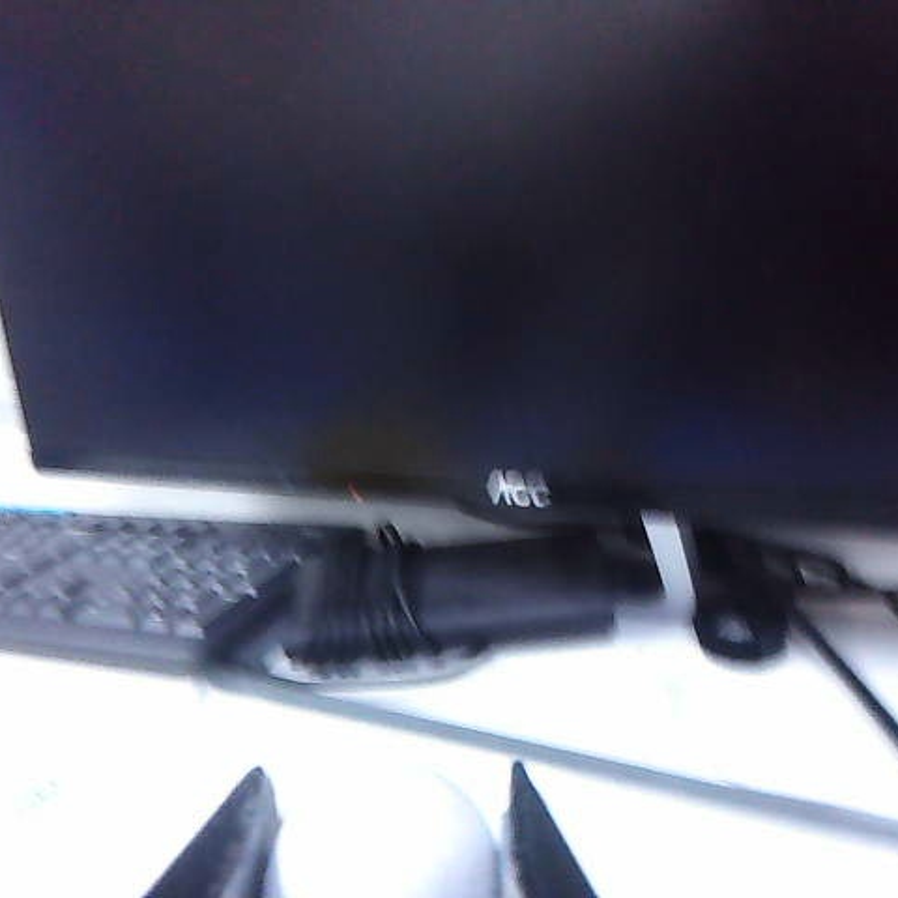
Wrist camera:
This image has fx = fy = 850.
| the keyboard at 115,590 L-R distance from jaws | Left: 6.8 inches. |
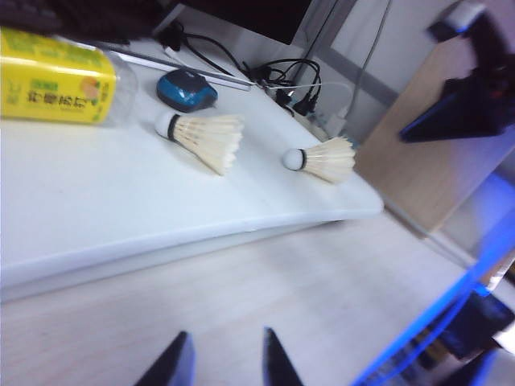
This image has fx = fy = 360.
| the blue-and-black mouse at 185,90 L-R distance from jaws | Left: 3.4 inches. |
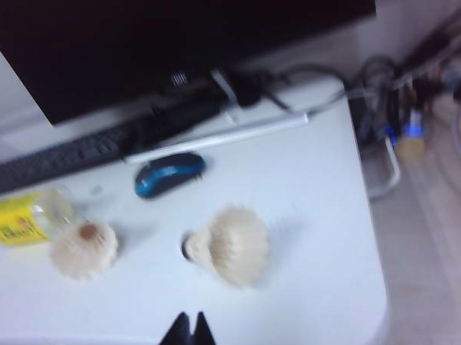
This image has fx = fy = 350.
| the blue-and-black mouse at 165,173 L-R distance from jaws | Left: 2.9 inches. |
